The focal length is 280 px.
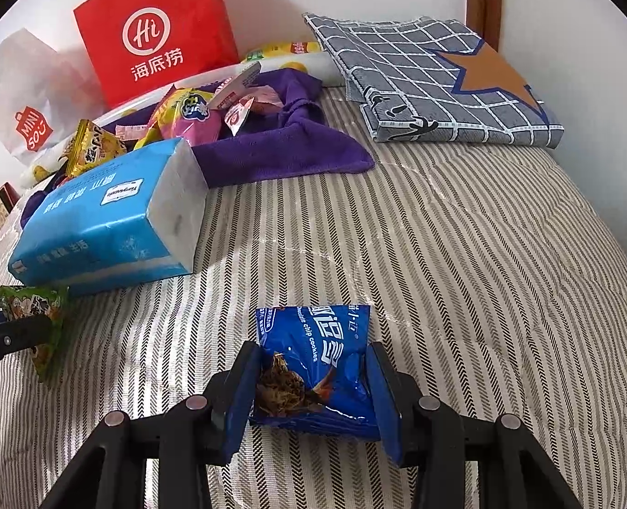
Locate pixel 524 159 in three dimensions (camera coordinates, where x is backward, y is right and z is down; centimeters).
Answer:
(-22.1, 21.7, -10.3)

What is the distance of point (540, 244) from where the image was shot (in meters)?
0.153

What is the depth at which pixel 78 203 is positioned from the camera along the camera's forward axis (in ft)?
0.424

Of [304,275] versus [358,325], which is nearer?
[358,325]

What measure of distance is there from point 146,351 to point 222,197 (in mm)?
124

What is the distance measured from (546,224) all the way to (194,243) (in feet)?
0.848

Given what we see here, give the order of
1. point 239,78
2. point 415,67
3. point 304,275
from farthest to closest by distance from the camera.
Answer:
point 415,67
point 239,78
point 304,275

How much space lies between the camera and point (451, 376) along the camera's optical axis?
0.361 ft

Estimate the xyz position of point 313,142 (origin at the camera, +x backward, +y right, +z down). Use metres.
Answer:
(-0.196, 0.000, -0.083)

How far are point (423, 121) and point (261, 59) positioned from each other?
25.2cm

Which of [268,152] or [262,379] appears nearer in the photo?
[262,379]

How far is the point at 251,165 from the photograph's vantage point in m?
0.200

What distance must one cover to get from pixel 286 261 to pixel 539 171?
266 millimetres

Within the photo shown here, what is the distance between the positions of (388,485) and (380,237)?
5.24 inches

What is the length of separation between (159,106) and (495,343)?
0.355 meters

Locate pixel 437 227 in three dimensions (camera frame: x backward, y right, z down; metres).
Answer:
(-0.167, 0.079, -0.018)

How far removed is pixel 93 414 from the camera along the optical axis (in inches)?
4.10

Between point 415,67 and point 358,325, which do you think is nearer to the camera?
point 358,325

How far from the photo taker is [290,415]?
0.097 metres

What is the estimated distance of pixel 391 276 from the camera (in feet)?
0.484

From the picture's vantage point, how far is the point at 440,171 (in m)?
0.205

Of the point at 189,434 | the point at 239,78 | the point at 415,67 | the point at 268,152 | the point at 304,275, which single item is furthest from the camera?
the point at 415,67

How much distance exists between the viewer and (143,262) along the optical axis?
0.140 meters
